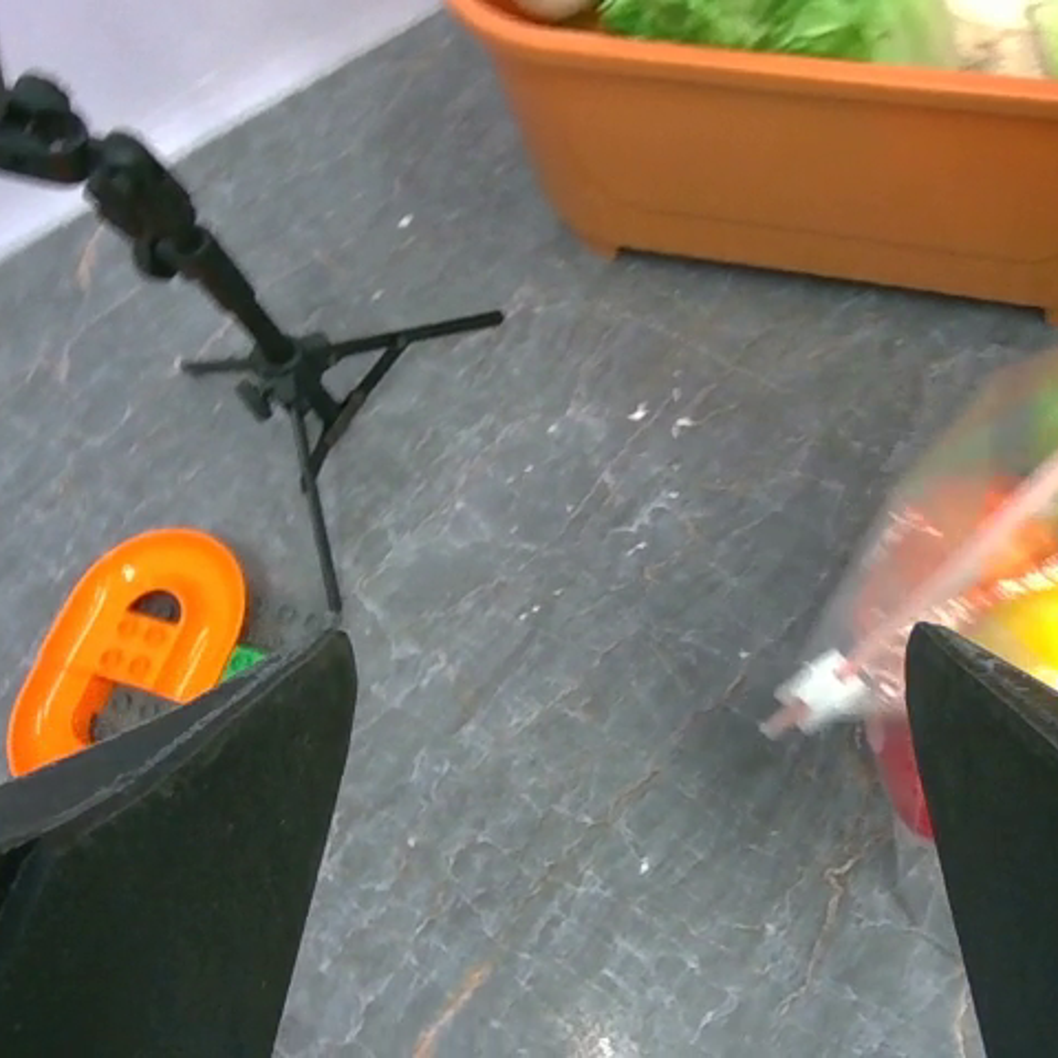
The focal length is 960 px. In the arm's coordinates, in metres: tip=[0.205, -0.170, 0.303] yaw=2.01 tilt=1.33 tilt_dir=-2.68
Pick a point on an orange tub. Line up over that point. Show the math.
Orange tub: at (1003, 188)
Spot straight below the gripper: (714, 861)
Offset right in the picture ≈ 0.138 m
Offset up in the picture ≈ 0.251 m
Picture right, in the arm's axes = (cos(yaw), sin(yaw)) = (cos(2.01), sin(2.01)) = (-0.425, 0.905)
Picture up, in the arm's axes = (-sin(yaw), cos(yaw)) = (-0.905, -0.425)
Move = offset right * picture right + offset up * picture up = 0.138 * (-0.425, 0.905) + 0.251 * (-0.905, -0.425) = (-0.286, 0.018) m
Target = tip + move = (0.205, -0.170) + (-0.286, 0.018) = (-0.081, -0.152) m
Distance to move = sqrt((-0.286)^2 + 0.018^2) = 0.287 m
Lined up before moving (within 0.02 m)? 0.287 >= 0.02, so no
